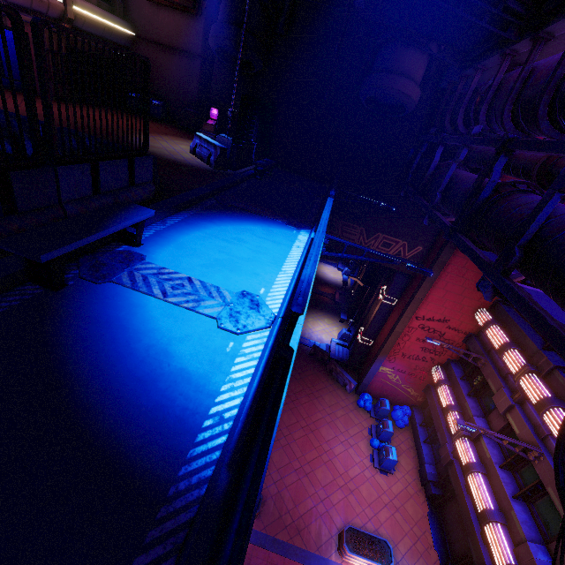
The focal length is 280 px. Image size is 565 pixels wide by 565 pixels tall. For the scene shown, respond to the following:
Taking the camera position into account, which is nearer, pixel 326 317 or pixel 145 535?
pixel 145 535

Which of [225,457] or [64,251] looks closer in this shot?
[225,457]

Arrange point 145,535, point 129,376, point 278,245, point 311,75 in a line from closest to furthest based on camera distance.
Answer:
point 145,535 < point 129,376 < point 278,245 < point 311,75

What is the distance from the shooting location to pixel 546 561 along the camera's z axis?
30.6 ft

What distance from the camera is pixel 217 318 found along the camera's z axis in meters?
4.09

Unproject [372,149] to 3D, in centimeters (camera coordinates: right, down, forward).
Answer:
(491, -722, 1534)

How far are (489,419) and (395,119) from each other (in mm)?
15717

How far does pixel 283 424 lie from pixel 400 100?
58.2 feet

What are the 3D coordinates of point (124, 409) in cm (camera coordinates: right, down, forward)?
(-151, 121, 271)

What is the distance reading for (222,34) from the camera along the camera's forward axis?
473 inches

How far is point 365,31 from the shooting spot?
13.5 meters

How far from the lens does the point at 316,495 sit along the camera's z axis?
561 inches

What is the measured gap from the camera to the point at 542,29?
6.09 m

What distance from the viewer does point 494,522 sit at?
35.6 feet

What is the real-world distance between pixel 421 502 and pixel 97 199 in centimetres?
2011

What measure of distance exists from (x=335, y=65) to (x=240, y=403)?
35.0 ft

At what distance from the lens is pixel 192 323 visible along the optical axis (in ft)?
12.8

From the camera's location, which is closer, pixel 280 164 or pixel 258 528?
pixel 258 528

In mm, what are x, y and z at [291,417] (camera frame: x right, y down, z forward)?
(577, 8377, 17578)

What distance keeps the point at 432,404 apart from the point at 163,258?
1917 cm

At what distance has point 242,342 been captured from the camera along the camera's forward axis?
385 cm

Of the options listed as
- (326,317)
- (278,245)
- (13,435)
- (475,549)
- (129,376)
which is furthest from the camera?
(326,317)

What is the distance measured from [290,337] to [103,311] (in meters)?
2.67
